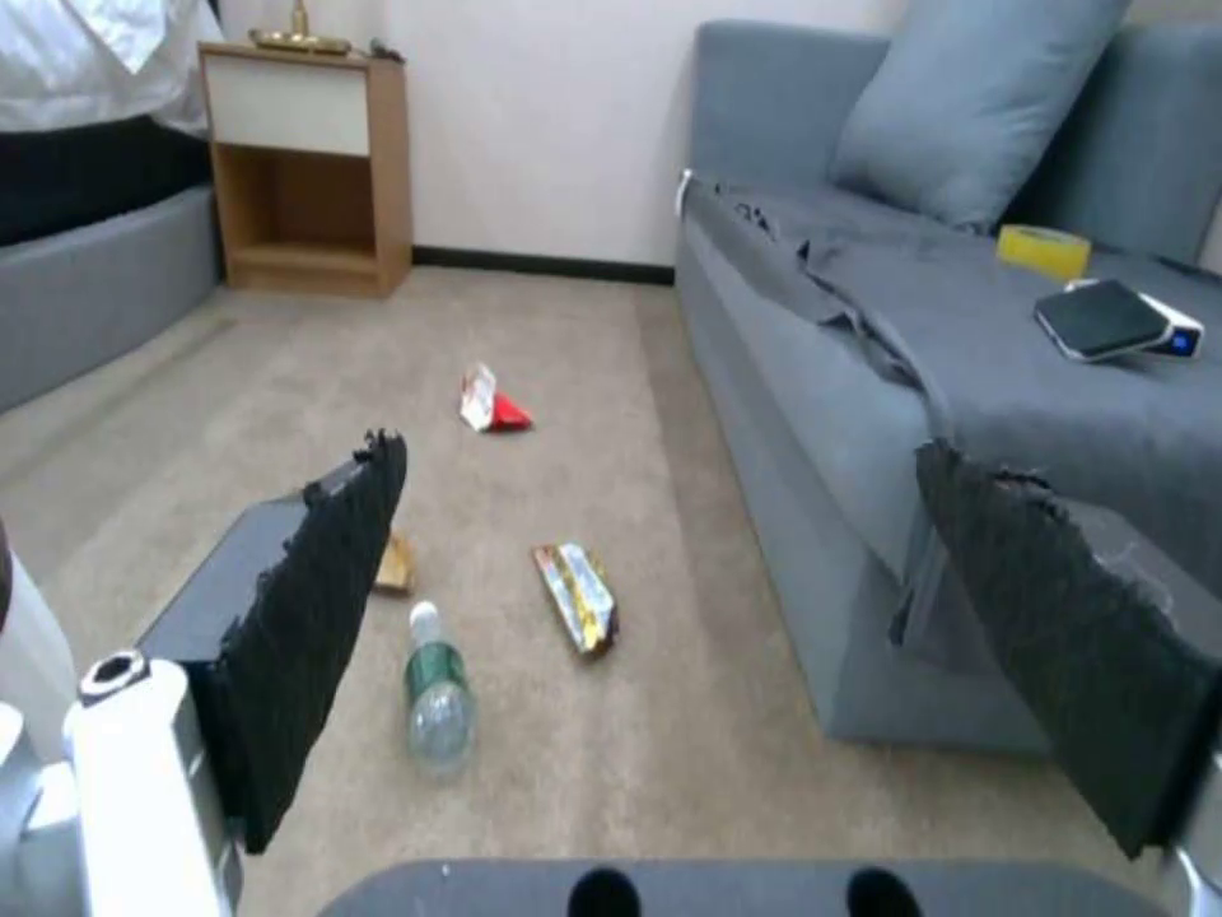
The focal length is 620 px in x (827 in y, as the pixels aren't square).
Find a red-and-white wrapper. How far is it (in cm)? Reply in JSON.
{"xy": [490, 403], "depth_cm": 111.1}
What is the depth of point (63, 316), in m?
1.096
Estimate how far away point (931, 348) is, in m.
0.565
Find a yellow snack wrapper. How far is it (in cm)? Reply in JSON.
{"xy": [577, 597], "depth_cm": 75.8}
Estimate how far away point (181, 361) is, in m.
1.238
